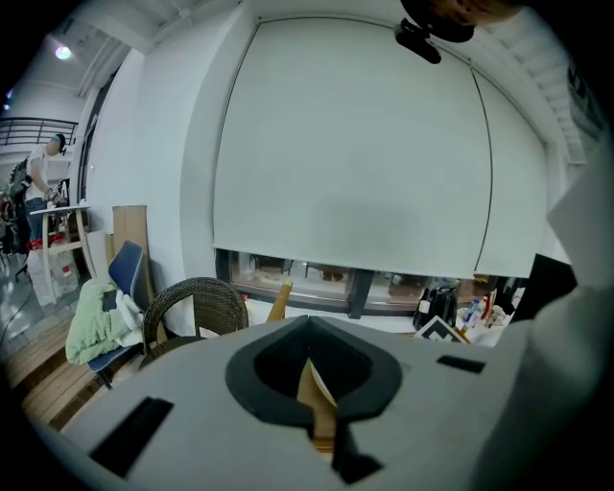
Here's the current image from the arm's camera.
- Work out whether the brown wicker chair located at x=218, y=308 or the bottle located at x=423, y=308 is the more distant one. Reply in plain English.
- Measured from the camera, the farther of the brown wicker chair located at x=218, y=308 and the bottle located at x=423, y=308 is the bottle.
